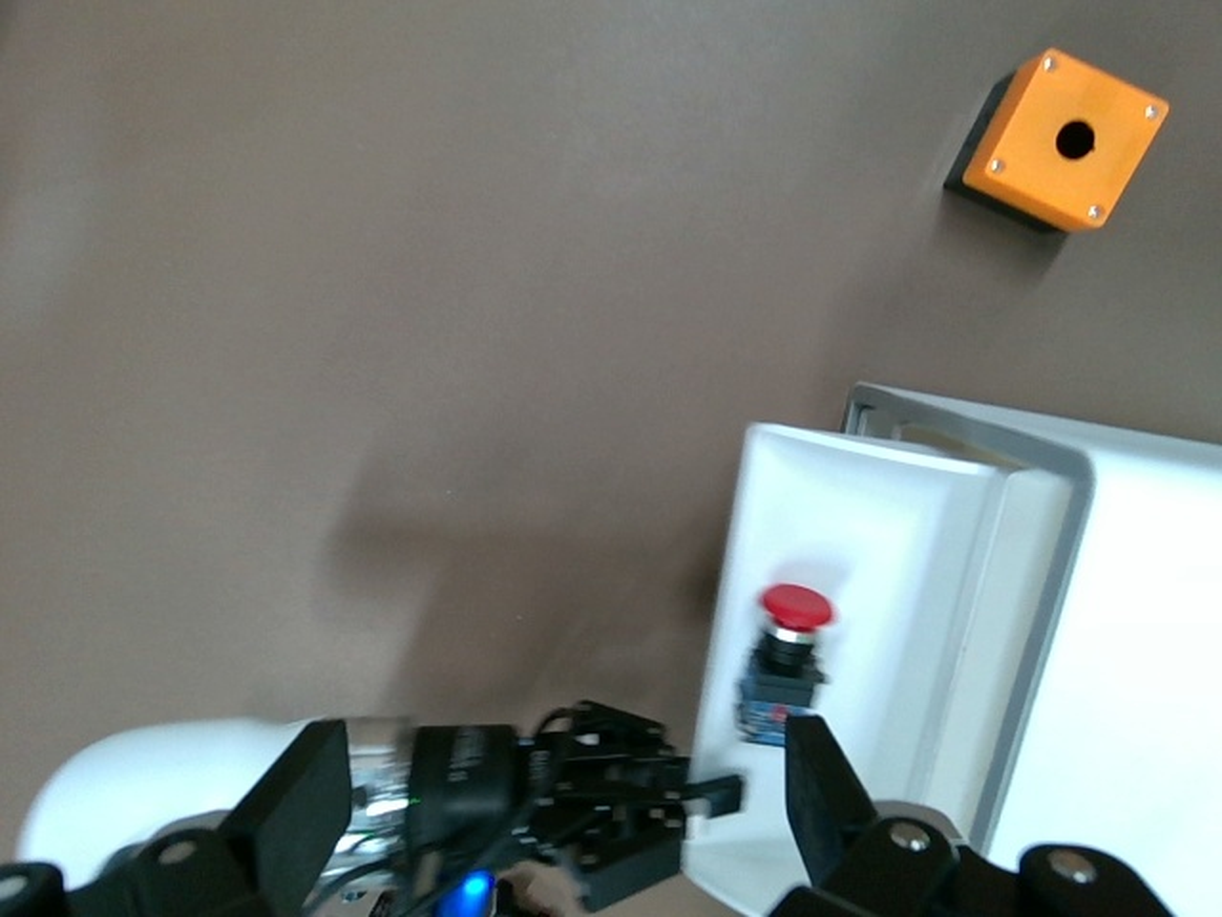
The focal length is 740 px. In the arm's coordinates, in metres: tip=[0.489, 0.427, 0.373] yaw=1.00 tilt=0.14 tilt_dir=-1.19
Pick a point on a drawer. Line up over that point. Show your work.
Drawer: pixel (860, 554)
Where the gripper would land: (637, 426)
Gap right in the picture ≈ 0.118 m
Gap up in the picture ≈ -0.036 m
Picture right, in the arm's axes = (cos(yaw), sin(yaw)) = (cos(1.00), sin(1.00)) = (0.540, 0.841)
Picture up, in the arm's axes = (-sin(yaw), cos(yaw)) = (-0.841, 0.540)
Move = gap right · picture right + gap up · picture up = 0.118 · (0.540, 0.841) + (-0.036) · (-0.841, 0.540) = (0.094, 0.080) m
Target = tip + move = (0.489, 0.427) + (0.094, 0.080) = (0.583, 0.507) m
Length of the move = √(0.094² + 0.080²) = 0.123 m
Lined up already (within 0.02 m)? 0.123 ≥ 0.02, so no
